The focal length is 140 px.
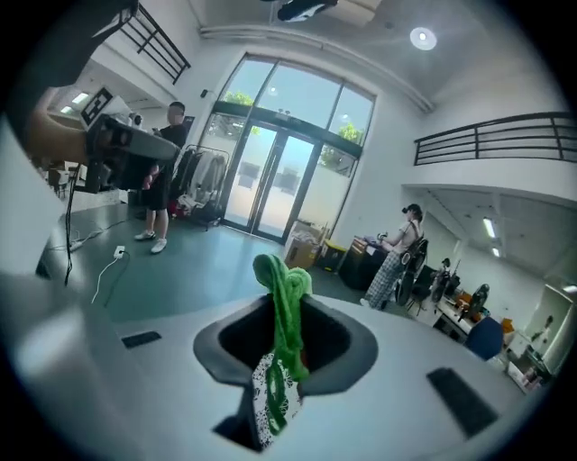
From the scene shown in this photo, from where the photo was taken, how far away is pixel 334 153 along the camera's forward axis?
2.615 meters

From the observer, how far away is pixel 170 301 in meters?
0.815

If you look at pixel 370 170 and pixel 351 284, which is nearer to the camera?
pixel 351 284

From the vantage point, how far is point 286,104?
2286 mm

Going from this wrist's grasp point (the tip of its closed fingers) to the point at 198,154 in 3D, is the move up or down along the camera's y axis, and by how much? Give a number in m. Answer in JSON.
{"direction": "up", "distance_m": 1.403}

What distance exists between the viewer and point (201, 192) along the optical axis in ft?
7.074

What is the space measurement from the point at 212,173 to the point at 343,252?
9.104ft

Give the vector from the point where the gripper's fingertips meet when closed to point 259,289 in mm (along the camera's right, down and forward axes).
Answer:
(-323, 631, 1331)

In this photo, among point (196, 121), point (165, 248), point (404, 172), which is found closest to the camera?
point (165, 248)

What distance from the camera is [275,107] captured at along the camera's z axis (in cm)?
229.2

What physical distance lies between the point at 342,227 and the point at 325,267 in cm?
90.7

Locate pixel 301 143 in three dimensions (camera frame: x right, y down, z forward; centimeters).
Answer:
(27.1, -177.4, 253.5)

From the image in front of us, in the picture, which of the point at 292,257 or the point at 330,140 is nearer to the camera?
the point at 292,257

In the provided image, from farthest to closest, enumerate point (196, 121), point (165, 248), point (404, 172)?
point (404, 172) > point (196, 121) > point (165, 248)

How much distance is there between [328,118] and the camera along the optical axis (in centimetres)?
238.5

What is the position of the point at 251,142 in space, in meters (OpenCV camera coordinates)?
(-0.770, -1.782, 2.469)

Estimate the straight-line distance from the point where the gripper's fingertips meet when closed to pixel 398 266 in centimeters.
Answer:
196.7

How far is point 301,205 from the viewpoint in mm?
2824

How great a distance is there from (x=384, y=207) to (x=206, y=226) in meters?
3.723

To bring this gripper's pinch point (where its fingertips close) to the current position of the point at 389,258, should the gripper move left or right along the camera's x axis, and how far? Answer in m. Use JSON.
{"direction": "right", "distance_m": 1.314}

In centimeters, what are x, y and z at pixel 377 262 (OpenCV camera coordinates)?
(149.4, 56.5, 201.3)

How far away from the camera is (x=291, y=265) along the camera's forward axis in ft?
7.291

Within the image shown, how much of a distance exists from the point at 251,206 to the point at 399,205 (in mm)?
3375

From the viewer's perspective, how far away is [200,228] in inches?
88.28

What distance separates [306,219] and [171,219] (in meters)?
2.681

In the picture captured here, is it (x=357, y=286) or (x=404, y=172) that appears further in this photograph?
(x=404, y=172)

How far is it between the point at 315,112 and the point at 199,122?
2394mm
